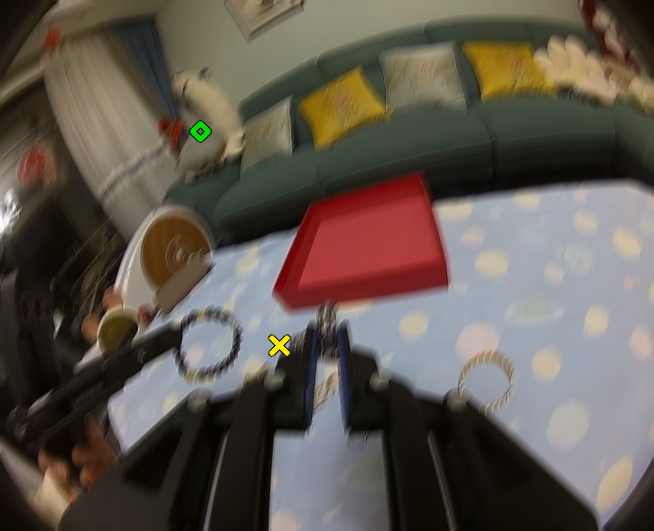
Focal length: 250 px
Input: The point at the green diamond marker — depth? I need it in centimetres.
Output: The camera is 131.1 cm from the point at the green diamond marker.
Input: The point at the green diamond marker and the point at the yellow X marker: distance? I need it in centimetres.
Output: Just about 156.4 cm.
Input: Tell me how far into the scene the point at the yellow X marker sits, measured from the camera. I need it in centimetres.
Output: I'd say 34.2 cm.
